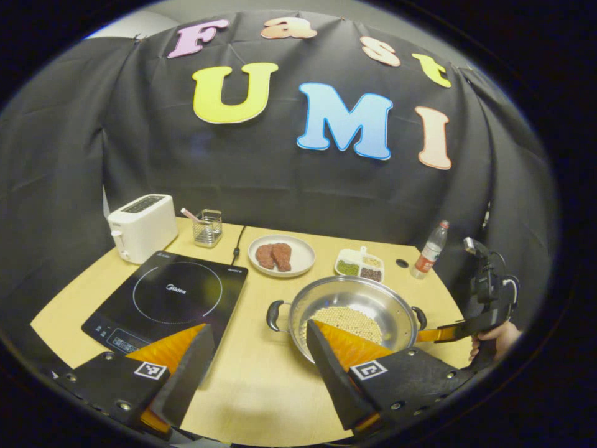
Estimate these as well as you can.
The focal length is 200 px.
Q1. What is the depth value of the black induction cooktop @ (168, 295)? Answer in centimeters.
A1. Around 32.5 cm

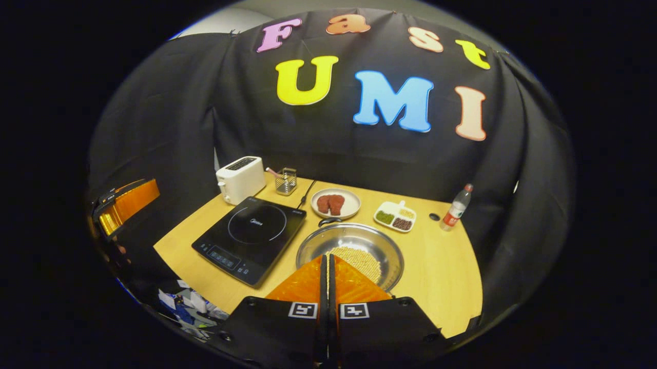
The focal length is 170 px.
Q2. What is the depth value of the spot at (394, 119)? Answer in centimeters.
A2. Around 60.9 cm

